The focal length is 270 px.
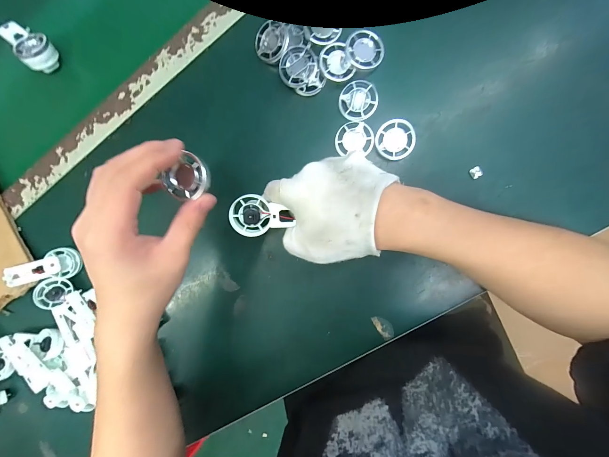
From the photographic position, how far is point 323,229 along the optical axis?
221 mm

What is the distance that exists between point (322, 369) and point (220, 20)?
0.423 meters

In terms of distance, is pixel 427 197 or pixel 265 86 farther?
pixel 265 86

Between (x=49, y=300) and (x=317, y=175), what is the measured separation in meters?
0.401

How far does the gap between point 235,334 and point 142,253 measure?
198 mm

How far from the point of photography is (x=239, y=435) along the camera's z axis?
1207 millimetres

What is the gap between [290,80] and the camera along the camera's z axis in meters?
0.285

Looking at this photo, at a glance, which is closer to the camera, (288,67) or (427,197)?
(427,197)

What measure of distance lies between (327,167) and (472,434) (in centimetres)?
28.2

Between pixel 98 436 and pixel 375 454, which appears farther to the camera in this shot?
pixel 375 454

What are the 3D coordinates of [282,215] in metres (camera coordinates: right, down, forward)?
(-0.020, -0.013, 0.255)

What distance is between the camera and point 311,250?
0.761ft

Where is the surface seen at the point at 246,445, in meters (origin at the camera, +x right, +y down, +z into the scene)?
(-0.256, 0.948, 1.189)

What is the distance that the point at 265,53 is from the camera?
29.3cm

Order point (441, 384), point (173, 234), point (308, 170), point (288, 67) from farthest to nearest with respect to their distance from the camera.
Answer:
point (441, 384), point (288, 67), point (308, 170), point (173, 234)

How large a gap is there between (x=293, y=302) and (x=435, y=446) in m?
0.201

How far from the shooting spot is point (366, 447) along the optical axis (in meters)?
0.299

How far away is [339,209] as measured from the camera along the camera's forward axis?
21.6 cm

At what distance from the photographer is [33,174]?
0.378 metres

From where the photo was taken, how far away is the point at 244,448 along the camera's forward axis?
118.1cm

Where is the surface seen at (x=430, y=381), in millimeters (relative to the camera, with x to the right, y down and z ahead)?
(150, 181, 323)

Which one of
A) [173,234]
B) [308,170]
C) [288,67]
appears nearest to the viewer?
[173,234]

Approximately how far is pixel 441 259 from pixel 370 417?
230 millimetres
